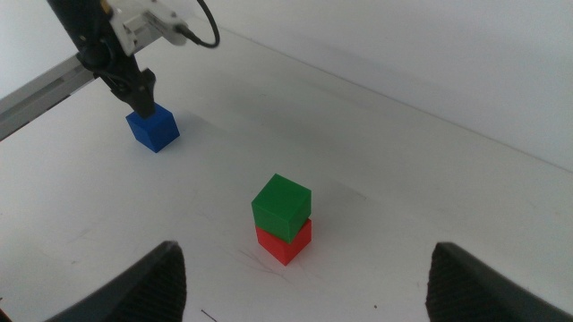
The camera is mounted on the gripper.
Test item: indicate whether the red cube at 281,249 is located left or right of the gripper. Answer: left
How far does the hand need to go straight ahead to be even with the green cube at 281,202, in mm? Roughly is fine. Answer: 313 millimetres
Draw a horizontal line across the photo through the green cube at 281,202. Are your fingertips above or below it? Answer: below
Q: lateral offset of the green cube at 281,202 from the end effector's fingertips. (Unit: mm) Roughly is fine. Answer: 12 millimetres left
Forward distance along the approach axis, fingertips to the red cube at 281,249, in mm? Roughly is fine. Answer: 325 millimetres
